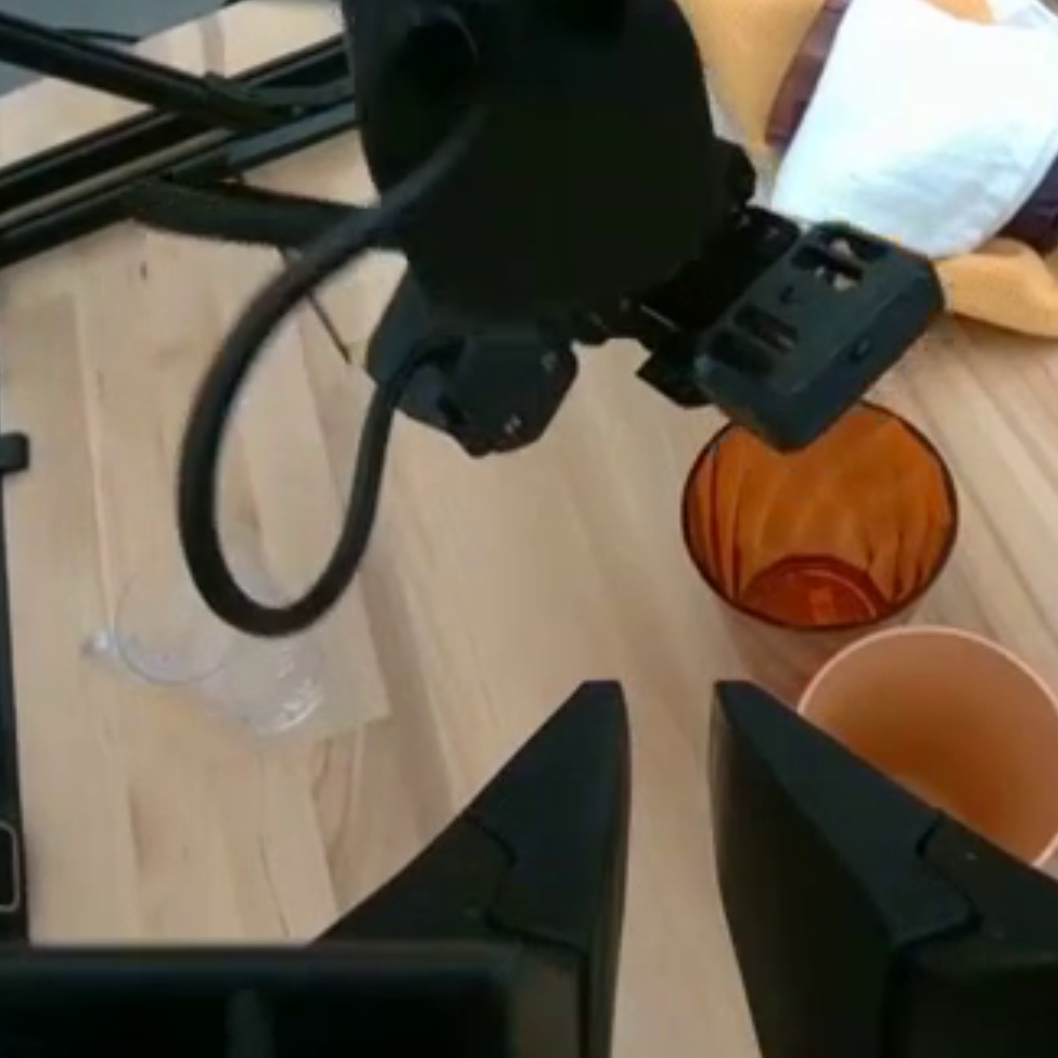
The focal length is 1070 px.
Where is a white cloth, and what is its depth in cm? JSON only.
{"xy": [939, 112], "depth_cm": 49.7}
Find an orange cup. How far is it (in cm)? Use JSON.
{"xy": [926, 695], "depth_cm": 33.2}
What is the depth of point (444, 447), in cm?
54.4
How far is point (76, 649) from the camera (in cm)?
56.7
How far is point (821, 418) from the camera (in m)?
0.256
